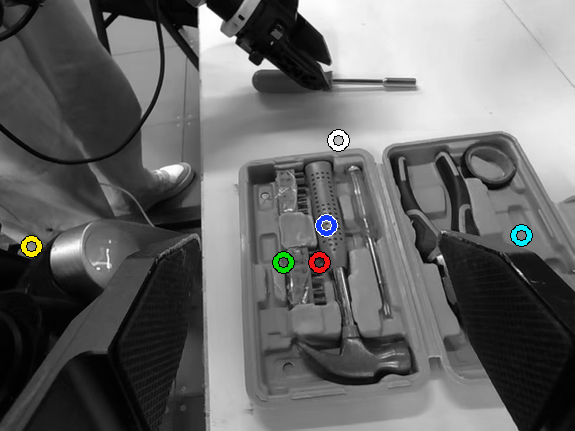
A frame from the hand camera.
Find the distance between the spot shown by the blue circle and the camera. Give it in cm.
around 28.2cm
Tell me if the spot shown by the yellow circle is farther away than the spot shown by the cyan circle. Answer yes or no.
yes
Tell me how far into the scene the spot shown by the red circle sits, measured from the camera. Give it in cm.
around 27.6cm
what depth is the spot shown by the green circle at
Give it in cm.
around 27.7cm
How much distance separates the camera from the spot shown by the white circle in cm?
around 34.7cm
